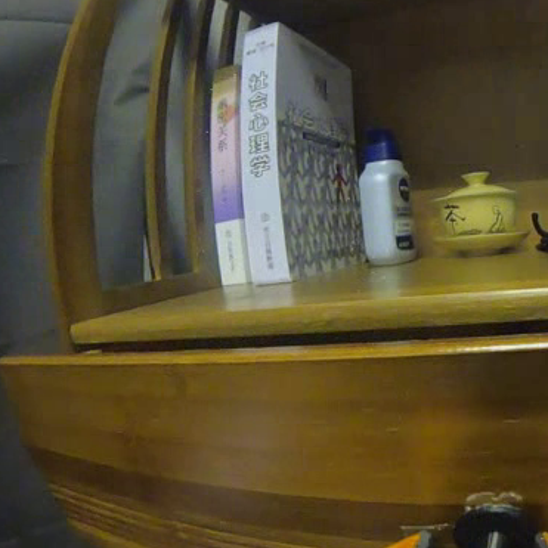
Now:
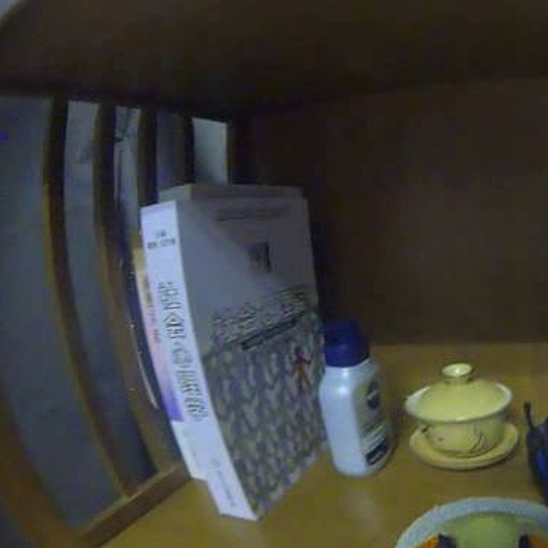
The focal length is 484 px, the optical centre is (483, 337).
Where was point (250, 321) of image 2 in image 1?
[310, 122]
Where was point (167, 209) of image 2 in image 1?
[269, 28]
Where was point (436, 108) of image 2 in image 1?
[452, 17]
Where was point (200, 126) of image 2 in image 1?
hidden
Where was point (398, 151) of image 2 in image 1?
[423, 46]
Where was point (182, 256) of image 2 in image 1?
[276, 54]
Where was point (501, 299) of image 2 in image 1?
[507, 148]
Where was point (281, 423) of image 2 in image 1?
[322, 212]
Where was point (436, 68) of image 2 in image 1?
out of view
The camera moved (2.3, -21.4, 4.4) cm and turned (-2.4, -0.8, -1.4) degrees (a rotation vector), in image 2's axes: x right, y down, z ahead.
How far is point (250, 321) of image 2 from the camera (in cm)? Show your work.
In image 1: (310, 122)
Lens distortion: too large to triangulate
Estimated depth ≈ 30.4 cm
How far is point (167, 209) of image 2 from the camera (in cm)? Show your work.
In image 1: (269, 28)
Lens distortion: too large to triangulate
Estimated depth ≈ 22.7 cm
